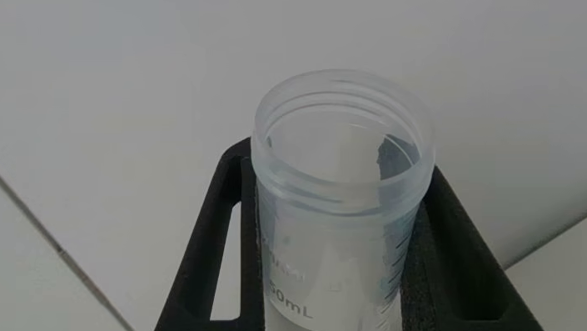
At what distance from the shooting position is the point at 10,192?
0.280 meters

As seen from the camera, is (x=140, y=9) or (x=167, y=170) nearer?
(x=140, y=9)

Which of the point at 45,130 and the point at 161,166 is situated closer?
the point at 45,130

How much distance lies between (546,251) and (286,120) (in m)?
0.371

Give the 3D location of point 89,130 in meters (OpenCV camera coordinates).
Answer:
(-0.109, -0.019, 0.284)

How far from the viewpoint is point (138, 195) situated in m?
0.306

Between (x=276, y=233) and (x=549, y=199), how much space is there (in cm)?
37.4

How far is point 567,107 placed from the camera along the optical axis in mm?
390

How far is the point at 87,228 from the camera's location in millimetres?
301

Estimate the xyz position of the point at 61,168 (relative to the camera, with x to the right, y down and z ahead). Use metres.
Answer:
(-0.125, 0.002, 0.285)

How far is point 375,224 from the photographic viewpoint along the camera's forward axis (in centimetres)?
9.7

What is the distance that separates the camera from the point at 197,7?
0.925 ft

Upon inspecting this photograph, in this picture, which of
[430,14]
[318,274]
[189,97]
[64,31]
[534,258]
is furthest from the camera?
[534,258]

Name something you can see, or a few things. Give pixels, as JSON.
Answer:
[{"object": "clear test tube", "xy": [332, 243]}]

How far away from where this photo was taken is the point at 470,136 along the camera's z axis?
37.1 cm

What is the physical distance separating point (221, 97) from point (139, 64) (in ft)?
0.159

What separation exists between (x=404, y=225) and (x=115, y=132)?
0.223 m

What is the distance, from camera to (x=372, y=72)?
12.95 inches
